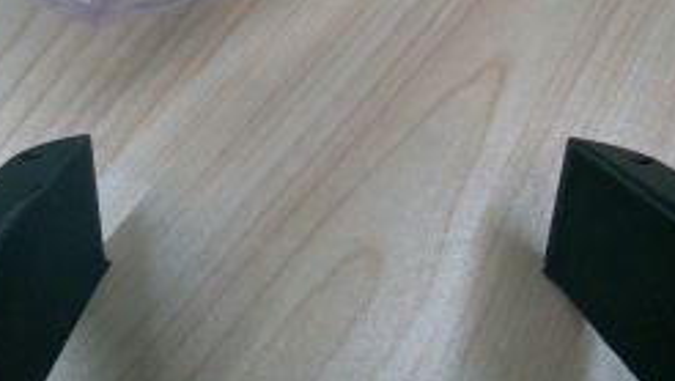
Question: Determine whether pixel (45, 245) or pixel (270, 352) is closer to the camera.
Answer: pixel (45, 245)

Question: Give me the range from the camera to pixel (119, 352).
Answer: approx. 9.4 centimetres

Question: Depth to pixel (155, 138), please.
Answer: approx. 11.0 centimetres

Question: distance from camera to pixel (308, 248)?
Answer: approx. 10.5 centimetres

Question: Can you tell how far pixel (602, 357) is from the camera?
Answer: approx. 10.2 centimetres

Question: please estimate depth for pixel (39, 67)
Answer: approx. 11.4 centimetres

